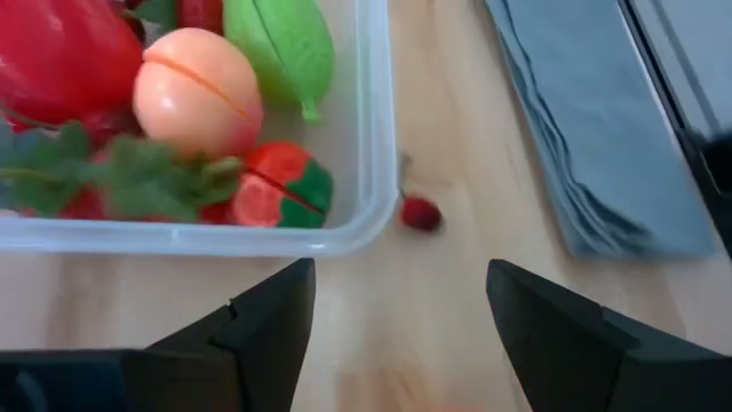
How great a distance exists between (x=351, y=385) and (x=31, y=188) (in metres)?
0.142

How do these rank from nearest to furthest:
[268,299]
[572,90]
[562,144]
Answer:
1. [268,299]
2. [562,144]
3. [572,90]

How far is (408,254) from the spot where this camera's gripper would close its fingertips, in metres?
0.082

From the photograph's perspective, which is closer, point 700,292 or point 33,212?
point 33,212

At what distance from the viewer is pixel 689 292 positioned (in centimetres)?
22.9

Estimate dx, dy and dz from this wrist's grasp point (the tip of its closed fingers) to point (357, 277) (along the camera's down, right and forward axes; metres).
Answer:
(0.014, -0.016, 0.070)

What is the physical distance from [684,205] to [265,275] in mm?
262

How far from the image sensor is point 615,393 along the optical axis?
0.192 feet

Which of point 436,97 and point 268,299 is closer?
point 268,299

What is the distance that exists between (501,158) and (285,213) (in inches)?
5.67

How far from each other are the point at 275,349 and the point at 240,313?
0.010 metres

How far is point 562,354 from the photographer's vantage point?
0.235ft

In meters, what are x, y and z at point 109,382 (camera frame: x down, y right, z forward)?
(0.017, -0.025, 0.035)

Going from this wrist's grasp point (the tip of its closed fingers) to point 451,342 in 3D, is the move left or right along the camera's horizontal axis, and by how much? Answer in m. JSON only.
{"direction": "right", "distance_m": 0.030}

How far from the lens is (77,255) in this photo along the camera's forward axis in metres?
0.153

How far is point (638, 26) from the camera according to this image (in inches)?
12.30

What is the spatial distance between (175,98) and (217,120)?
0.053 ft

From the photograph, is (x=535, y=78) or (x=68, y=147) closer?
(x=68, y=147)

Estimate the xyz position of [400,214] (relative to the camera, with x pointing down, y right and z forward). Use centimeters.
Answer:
(0.3, 1.7, 19.3)

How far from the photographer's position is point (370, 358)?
0.169 meters

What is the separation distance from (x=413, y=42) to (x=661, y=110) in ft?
0.662

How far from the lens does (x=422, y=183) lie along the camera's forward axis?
208 mm

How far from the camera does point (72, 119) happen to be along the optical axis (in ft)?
0.443

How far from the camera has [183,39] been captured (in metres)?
0.144

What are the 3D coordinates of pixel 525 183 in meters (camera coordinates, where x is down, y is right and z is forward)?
(-0.016, 0.096, 0.227)

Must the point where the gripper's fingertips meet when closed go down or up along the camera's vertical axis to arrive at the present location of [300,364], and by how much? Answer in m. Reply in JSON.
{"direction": "down", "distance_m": 0.019}

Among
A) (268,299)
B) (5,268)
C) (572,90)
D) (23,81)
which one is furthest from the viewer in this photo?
(572,90)
